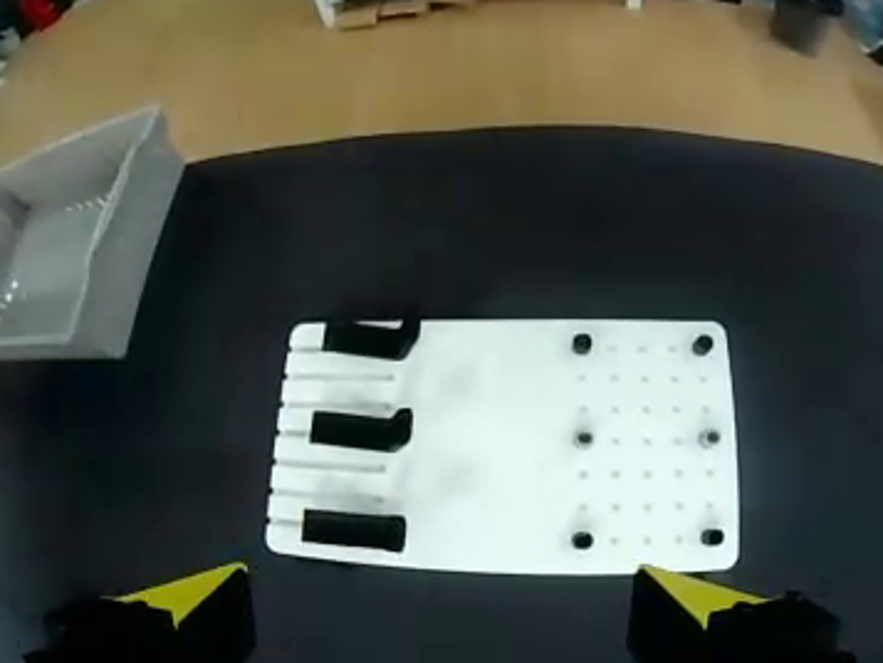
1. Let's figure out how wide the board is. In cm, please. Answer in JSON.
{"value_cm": 15.8}
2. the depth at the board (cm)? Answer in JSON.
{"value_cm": 31.5}
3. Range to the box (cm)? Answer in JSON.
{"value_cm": 46.0}
